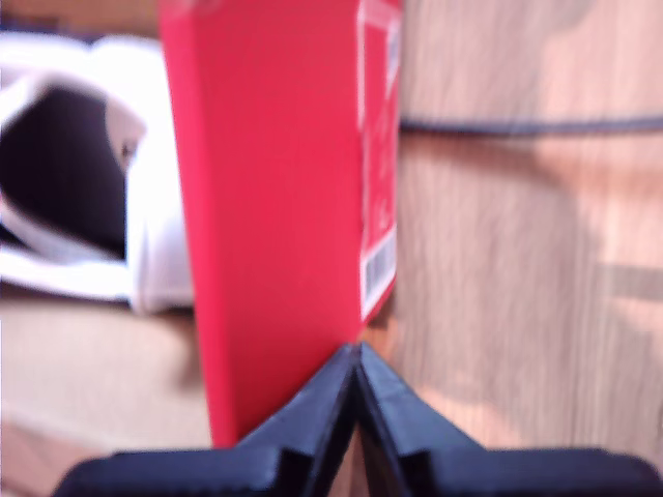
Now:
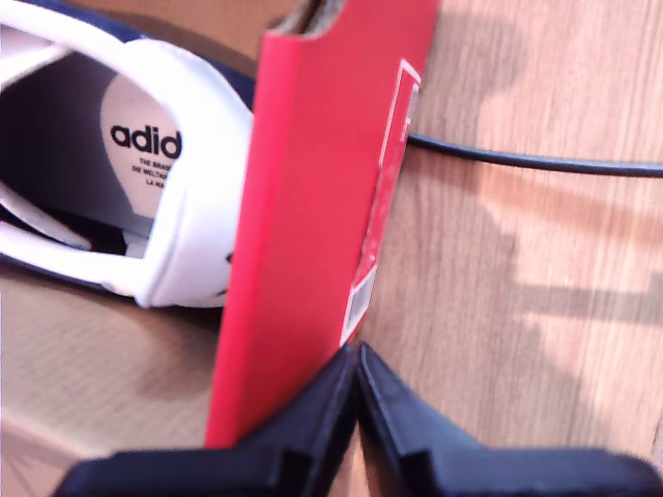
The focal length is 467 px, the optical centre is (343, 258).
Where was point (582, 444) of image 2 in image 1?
[588, 434]
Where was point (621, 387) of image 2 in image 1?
[619, 376]
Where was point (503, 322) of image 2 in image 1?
[494, 320]
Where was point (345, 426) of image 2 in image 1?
on the gripper
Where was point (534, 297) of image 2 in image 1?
[520, 294]
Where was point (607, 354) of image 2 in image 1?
[601, 344]
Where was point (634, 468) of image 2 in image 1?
on the gripper
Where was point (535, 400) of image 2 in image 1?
[535, 393]
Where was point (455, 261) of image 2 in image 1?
[439, 265]
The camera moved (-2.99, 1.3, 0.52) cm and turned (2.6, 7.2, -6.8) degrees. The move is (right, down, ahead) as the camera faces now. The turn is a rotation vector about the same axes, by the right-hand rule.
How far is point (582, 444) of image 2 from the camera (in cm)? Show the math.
In image 1: (588, 434)
Lens distortion: small
Without the rotation = (588, 434) rotated by (-2.6, -7.2, 6.8) degrees = (499, 472)
Disparity in x = 499 - 582 = -83 px
Pixels from centre = 499 - 343 = 156 px
Depth = (focal length · move right - pixels from centre · move ahead) / disparity = (467 · (-2.99) - 156 · 0.52) / (-83) = (-1396.33 - 81.12) / (-83) = -1477.45 / (-83) = 17.8 cm
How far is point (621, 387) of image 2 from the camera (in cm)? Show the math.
In image 1: (619, 376)
Lens distortion: small
Without the rotation = (619, 376) rotated by (-2.6, -7.2, 6.8) degrees = (532, 418)
Disparity in x = 532 - 621 = -89 px
Pixels from centre = 532 - 343 = 189 px
Depth = (focal length · move right - pixels from centre · move ahead) / disparity = (467 · (-2.99) - 189 · 0.52) / (-89) = (-1396.33 - 98.28) / (-89) = -1494.61 / (-89) = 16.8 cm
